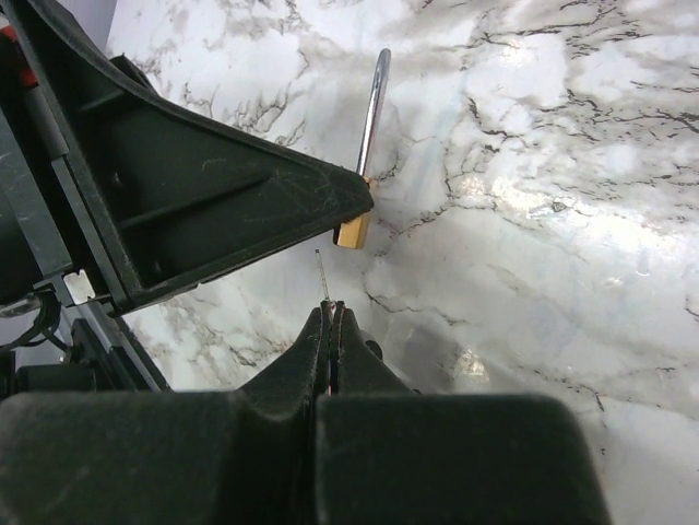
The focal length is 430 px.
What depth would a depth sensor at the camera report for the spot at x=160, y=105? Tell me briefly. The depth is 0.132 metres.
Which is closer: the spot at x=223, y=328, the key at x=322, y=273? Tell me briefly. Should be the key at x=322, y=273.
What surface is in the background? A glossy white marble-patterned surface
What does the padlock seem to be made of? It seems to be made of metal, with a brass-coloured body and a shiny silver shackle.
Does the spot at x=215, y=168 appear closer to the camera than the spot at x=434, y=111 in this picture? True or false? True.
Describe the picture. A black gripper at the left holds a brass-coloured padlock with a silver shackle, while another black gripper at the bottom holds a thin metal piece that looks like a key, above a white marble-patterned surface.
